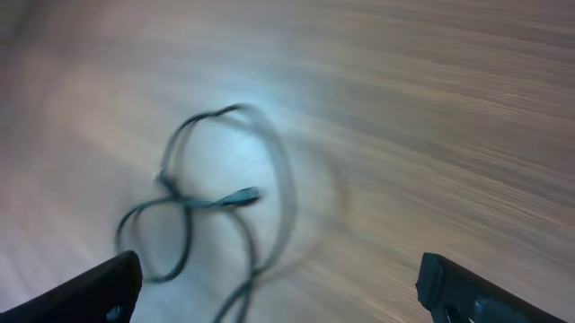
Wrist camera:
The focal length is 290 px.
The distance from the camera to the point at (58, 22) comes out to sixty-one centimetres.
The range from the camera to the point at (517, 204) is twenty-four centimetres.
Between the point at (210, 37) and the point at (437, 235), the one that lies farther from the camera is the point at (210, 37).
